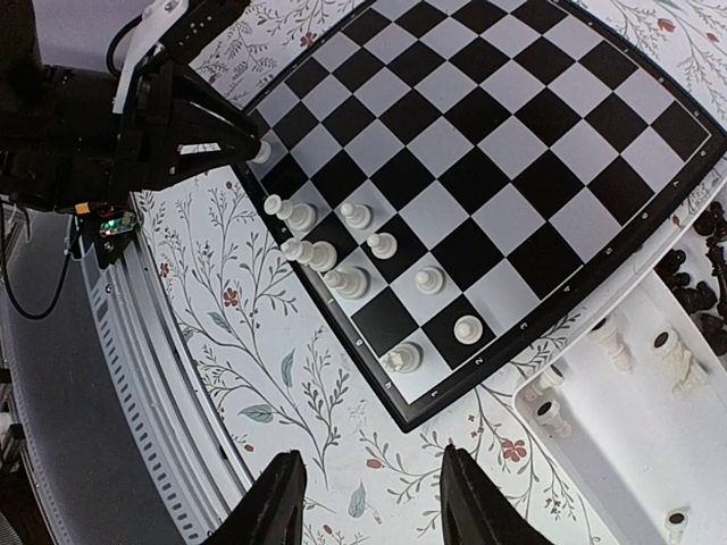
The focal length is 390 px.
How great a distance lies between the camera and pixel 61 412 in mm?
392

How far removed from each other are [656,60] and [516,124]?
5.18 inches

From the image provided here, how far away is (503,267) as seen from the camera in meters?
0.208

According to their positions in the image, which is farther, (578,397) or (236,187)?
(236,187)

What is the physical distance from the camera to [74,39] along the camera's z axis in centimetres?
36.3

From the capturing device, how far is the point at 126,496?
0.324 m

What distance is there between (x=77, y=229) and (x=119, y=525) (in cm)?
37.8

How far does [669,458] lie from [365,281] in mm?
223

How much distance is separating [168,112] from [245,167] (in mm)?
102

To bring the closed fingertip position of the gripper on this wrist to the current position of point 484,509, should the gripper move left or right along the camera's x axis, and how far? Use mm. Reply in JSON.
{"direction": "right", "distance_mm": 22}

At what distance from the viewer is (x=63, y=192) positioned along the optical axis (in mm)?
321

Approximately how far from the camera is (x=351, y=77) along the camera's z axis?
263mm

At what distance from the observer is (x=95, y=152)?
18.8 centimetres

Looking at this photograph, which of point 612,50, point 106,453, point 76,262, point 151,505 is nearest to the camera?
point 612,50

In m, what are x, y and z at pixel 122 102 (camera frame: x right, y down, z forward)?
(-0.133, -0.092, 0.170)

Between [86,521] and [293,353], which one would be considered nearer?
[293,353]

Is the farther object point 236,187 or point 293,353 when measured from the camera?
point 236,187

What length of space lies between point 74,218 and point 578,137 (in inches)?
22.50

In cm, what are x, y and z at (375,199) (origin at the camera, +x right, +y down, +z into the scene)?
(0.7, -4.5, 24.2)

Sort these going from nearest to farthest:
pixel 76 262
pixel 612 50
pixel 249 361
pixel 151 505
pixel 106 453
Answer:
1. pixel 612 50
2. pixel 249 361
3. pixel 151 505
4. pixel 106 453
5. pixel 76 262

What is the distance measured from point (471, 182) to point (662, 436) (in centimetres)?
19.6

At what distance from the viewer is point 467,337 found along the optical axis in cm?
20.4

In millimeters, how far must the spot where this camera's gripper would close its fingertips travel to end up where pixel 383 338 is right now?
136

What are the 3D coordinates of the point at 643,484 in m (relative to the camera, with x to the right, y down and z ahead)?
(0.169, 0.129, 0.167)

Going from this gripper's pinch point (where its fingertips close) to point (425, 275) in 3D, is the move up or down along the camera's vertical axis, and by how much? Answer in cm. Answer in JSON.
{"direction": "up", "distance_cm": 4.9}

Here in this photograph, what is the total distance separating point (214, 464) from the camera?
284mm

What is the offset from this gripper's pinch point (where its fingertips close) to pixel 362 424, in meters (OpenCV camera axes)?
(-0.003, 0.049, 0.149)
